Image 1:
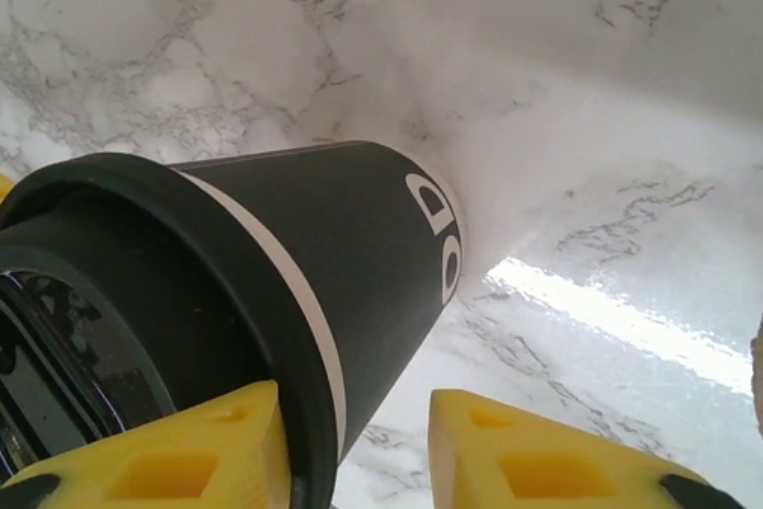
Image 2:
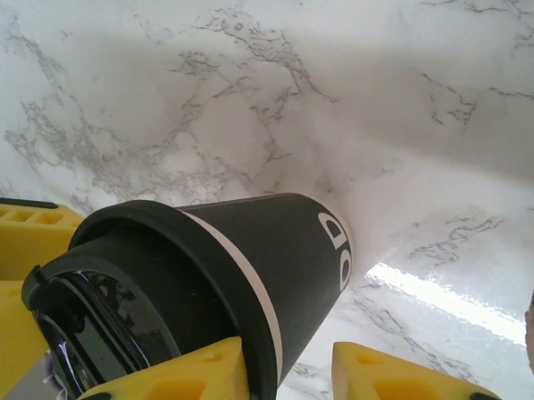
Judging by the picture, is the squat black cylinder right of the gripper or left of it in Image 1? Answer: Left
